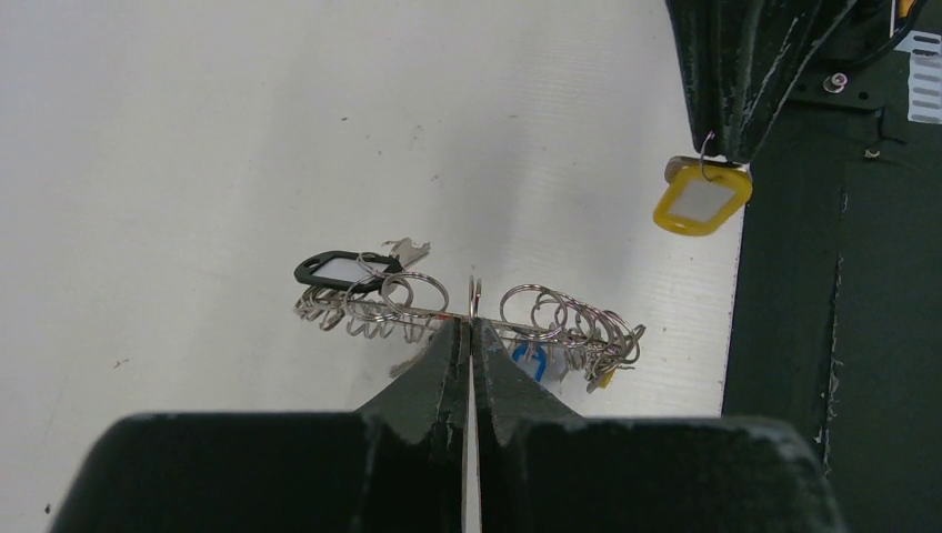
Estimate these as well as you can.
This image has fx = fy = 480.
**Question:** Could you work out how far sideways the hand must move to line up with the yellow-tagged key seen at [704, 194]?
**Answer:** 7.2cm to the right

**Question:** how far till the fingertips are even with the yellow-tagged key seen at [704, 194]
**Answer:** about 3.3cm

